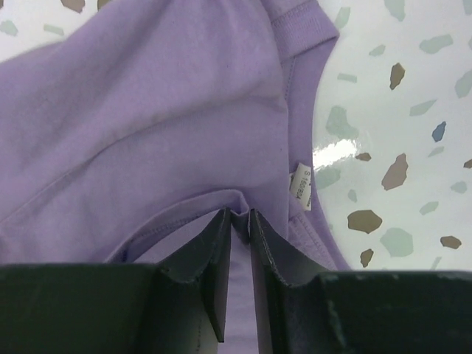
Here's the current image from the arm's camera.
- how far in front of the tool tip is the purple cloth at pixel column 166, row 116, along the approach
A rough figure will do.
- It's 4cm.
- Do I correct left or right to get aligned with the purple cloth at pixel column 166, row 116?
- Confirmed: left.
